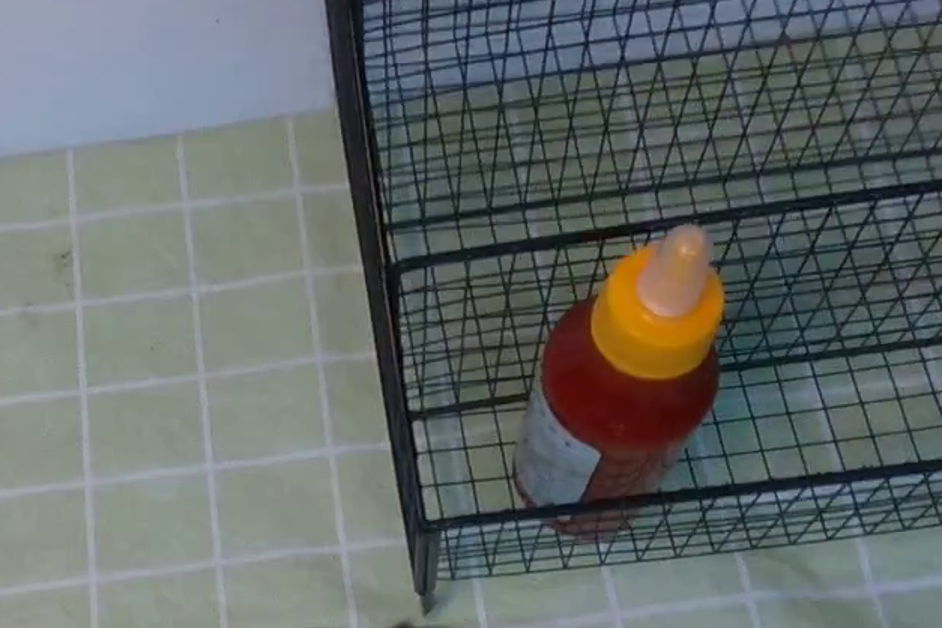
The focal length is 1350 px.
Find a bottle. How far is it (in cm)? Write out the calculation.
Position in the image: (624, 380)
Endpoints: (545, 347), (715, 391)
Size in the image = √((715 - 545)² + (391 - 347)²) = 176 px
Real size ≈ 4.9 cm
Depth = focal length × real size / size in the image = 1350 × 4.9 / 176 = 37.6 cm
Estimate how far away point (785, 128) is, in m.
0.571
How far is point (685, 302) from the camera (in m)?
0.337
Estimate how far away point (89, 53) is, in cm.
52.7
